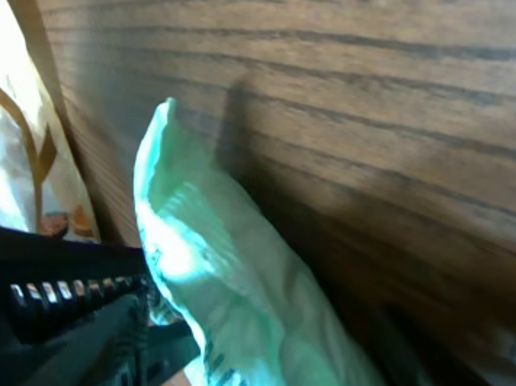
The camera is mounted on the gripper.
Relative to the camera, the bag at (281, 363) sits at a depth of 8.8 centimeters.
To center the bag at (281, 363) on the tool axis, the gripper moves 0.2 centimeters to the right and 0.2 centimeters down.
